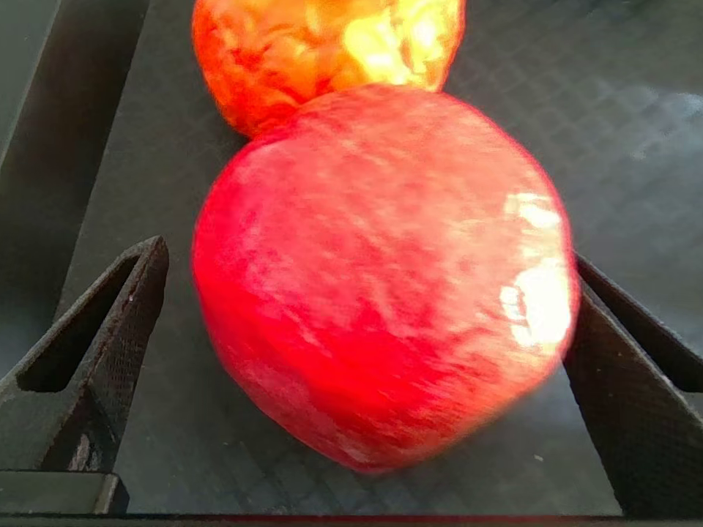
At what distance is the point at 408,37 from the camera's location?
13.0cm

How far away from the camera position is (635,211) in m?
0.169

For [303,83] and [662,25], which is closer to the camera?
[303,83]

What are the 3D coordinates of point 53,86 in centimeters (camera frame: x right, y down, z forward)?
(-10.2, -6.1, 15.5)

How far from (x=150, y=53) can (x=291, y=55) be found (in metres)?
0.097

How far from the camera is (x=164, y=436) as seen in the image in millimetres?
150

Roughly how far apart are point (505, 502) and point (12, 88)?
20.3cm

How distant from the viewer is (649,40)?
0.184 meters

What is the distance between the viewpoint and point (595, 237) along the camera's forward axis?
0.546 feet

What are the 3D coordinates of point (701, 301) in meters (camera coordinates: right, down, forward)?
(0.113, 0.012, 0.163)

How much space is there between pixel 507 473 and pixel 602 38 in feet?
0.521

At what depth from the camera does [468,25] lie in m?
0.185

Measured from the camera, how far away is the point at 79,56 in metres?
0.165

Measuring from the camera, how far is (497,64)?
18.1cm

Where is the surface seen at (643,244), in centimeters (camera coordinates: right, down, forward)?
(9.7, -0.6, 16.7)

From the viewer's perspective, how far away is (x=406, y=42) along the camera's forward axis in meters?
0.130

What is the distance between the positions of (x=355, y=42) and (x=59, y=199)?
0.116 m

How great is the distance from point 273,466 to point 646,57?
195 mm

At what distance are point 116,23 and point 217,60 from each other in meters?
0.081
